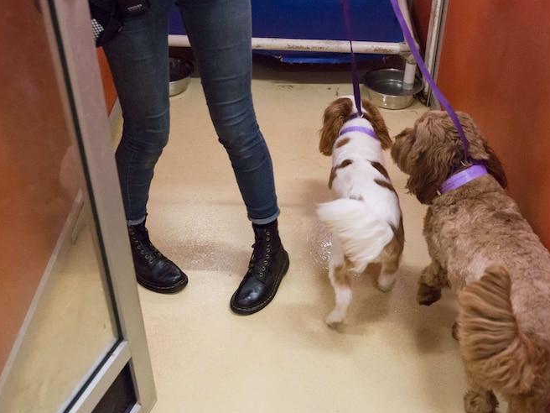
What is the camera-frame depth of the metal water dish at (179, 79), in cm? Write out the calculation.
Opposite edges: (175, 57), (175, 96)
Physical size across the view ≈ 20.9 cm
Size in the image = 96 − 57 = 39 px
Focal length ≈ 560 px
Depth = focal length × physical size / size in the image = 560 × 20.9 / 39 = 300.1 cm
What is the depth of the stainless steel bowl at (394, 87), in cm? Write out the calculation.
Opposite edges: (362, 86), (422, 86)
Physical size across the view ≈ 32.2 cm
Size in the image = 422 − 362 = 60 px
Depth = focal length × physical size / size in the image = 560 × 32.2 / 60 = 300.5 cm
